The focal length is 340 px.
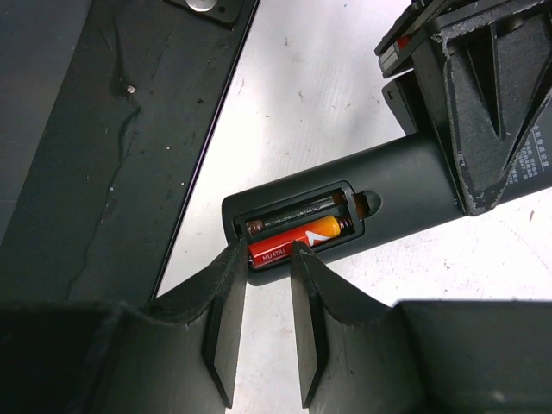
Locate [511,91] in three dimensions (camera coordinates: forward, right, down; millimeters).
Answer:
(146, 103, -49)

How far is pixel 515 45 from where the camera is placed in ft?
0.47

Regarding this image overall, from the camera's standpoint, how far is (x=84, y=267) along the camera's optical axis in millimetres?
294

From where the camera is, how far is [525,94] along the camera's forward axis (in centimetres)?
14.7

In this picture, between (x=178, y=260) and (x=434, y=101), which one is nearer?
(x=434, y=101)

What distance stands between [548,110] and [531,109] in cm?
1.8

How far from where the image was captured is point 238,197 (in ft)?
0.52

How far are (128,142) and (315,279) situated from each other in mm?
259

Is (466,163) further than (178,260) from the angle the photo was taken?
No

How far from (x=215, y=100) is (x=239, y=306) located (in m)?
0.24

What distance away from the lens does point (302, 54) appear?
0.33 m

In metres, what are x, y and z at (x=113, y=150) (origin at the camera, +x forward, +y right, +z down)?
(0.299, -0.142, -0.049)

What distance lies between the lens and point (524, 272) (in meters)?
0.36

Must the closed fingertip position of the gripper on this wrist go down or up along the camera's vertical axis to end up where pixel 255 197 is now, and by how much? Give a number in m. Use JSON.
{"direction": "up", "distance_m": 0.023}

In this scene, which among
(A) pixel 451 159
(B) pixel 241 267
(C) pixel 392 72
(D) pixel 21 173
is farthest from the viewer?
(D) pixel 21 173

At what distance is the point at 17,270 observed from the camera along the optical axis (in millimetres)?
287

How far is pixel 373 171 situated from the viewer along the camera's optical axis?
0.16m

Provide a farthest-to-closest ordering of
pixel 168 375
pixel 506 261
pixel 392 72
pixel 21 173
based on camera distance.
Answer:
pixel 506 261
pixel 21 173
pixel 392 72
pixel 168 375

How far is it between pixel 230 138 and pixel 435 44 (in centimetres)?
21.1

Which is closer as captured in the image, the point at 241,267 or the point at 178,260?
the point at 241,267

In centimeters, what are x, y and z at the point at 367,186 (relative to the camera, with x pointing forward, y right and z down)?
(15.5, 4.3, -0.9)

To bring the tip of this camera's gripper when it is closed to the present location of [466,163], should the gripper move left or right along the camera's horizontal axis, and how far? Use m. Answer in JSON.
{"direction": "right", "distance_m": 0.088}

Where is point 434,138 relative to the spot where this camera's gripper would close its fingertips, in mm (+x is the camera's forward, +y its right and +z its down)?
(10, 78, -50)

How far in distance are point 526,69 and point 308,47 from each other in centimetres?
22.0

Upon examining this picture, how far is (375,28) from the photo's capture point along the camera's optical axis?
1.107ft

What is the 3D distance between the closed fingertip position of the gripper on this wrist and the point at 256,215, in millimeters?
17

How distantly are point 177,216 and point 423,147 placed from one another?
220mm
